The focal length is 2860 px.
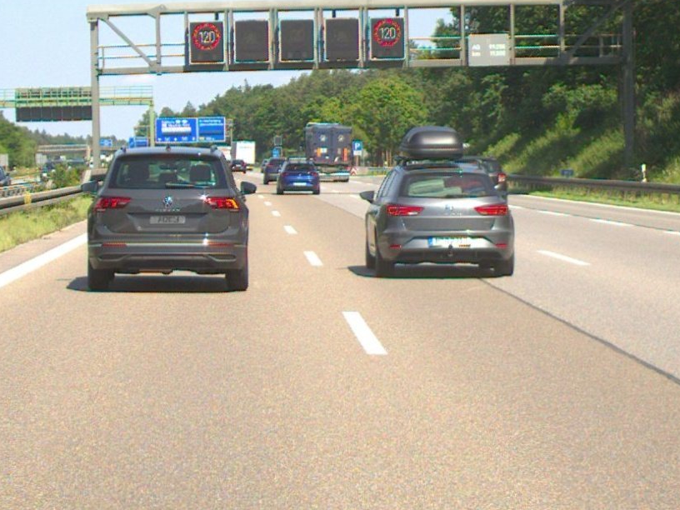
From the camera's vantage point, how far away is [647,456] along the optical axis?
47.8 feet

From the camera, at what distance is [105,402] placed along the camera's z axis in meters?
17.6

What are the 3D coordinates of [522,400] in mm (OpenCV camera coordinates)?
(1142, 906, 18005)

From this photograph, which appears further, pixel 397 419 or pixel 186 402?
pixel 186 402

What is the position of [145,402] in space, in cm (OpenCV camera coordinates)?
(-120, 90, 1760)

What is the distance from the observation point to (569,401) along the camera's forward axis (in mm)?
17807

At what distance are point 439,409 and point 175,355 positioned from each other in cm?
495

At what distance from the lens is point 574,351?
73.1 feet

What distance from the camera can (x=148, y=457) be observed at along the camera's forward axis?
1446 centimetres

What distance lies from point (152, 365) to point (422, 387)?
2658 mm

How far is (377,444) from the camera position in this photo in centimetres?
1515

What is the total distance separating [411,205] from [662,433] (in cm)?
1853

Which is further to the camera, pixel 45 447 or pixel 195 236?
pixel 195 236

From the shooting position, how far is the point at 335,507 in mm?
12574

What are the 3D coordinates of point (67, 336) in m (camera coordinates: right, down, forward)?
(-2.31, 0.68, 24.12)

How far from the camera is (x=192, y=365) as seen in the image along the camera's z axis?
20.8 m

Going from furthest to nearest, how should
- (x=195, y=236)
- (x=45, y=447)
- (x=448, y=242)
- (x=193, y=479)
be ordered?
1. (x=448, y=242)
2. (x=195, y=236)
3. (x=45, y=447)
4. (x=193, y=479)

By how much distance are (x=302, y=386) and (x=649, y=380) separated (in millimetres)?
2417

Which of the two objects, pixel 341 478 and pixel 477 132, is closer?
pixel 341 478

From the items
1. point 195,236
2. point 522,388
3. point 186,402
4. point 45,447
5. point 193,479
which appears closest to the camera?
point 193,479

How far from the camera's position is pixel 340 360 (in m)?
21.3

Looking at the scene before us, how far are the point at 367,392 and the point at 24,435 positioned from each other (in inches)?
145

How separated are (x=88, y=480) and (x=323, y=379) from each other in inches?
240
